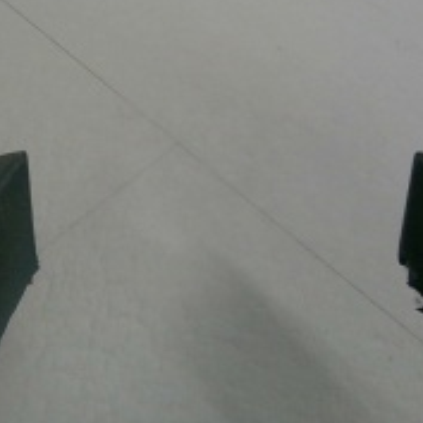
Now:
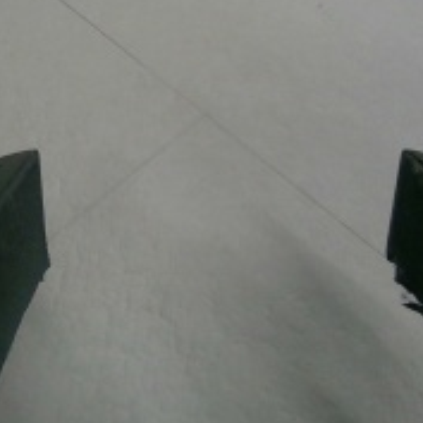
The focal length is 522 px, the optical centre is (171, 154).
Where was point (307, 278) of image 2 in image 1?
[266, 287]
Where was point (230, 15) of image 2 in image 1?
[201, 54]
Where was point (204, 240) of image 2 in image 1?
[176, 254]
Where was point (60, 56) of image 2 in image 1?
[47, 87]
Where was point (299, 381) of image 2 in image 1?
[259, 376]
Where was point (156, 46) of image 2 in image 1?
[134, 80]
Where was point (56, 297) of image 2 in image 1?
[43, 305]
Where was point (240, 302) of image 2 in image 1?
[208, 308]
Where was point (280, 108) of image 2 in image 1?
[244, 139]
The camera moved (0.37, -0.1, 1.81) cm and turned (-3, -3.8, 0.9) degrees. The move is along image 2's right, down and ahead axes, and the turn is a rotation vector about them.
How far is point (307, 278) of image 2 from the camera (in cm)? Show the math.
In image 1: (266, 287)
Lens distortion: small
Without the rotation = (266, 287) rotated by (3, 3.8, -0.9) degrees = (303, 258)
Disparity in y = 258 - 278 = -20 px
Pixels from centre = 258 - 154 = 104 px
Depth = (focal length * move down - pixels from centre * move ahead) / disparity = (522 * (-0.1) - 104 * 1.81) / (-20) = (-52.2 - 188.24) / (-20) = -240.44 / (-20) = 12.0 cm
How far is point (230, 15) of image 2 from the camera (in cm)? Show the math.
In image 1: (201, 54)
Lens distortion: small
Without the rotation = (201, 54) rotated by (3, 3.8, -0.9) degrees = (235, 24)
Disparity in y = 24 - 15 = 9 px, too small to triangulate
Depth ≈ 18.1 cm
